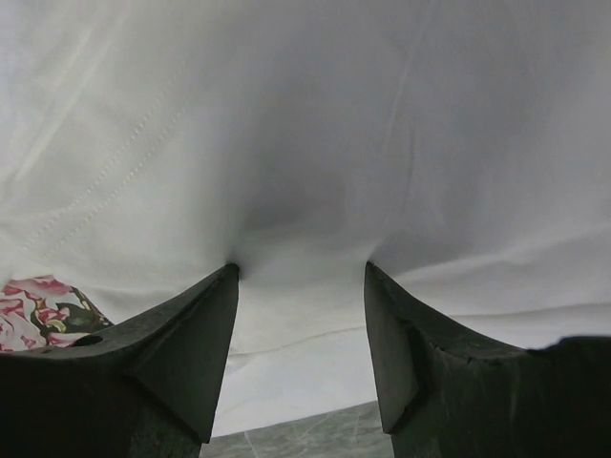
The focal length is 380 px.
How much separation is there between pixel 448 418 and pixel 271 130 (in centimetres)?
8.9

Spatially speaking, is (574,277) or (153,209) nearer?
(153,209)

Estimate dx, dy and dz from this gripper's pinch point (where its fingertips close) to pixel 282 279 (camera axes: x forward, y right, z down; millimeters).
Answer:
(8, -8, 3)

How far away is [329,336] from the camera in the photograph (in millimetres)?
184

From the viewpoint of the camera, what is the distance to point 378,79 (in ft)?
0.351

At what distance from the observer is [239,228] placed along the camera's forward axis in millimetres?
140

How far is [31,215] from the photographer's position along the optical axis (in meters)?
0.134

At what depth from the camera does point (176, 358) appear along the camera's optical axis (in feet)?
0.271

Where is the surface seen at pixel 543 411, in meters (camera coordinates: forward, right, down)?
(0.038, 0.023, 0.019)

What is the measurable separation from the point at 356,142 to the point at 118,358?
0.088 meters

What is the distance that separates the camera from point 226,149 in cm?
11.9

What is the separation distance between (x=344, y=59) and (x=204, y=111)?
4.3cm

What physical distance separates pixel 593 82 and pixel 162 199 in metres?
0.141

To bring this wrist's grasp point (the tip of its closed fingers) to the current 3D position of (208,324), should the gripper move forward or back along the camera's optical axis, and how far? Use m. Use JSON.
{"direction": "back", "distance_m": 0.042}

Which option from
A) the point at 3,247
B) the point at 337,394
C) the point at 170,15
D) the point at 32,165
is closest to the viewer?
the point at 170,15

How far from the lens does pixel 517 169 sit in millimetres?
127

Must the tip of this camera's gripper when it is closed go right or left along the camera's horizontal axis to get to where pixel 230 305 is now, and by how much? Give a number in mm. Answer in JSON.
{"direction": "left", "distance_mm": 24}

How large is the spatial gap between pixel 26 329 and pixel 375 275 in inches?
6.48

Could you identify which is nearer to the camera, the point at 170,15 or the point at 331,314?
the point at 170,15

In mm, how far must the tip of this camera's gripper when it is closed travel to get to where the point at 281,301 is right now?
24

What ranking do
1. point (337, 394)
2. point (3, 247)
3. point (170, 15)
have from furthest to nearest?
point (337, 394) > point (3, 247) > point (170, 15)

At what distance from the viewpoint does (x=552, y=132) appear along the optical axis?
119mm

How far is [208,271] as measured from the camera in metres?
0.154

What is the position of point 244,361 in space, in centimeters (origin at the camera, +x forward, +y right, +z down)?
(19.7, -3.6, 7.0)

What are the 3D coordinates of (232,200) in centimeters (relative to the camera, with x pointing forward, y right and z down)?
(13.2, -2.8, -0.9)

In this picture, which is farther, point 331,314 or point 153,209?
point 331,314

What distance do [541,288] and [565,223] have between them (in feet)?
0.121
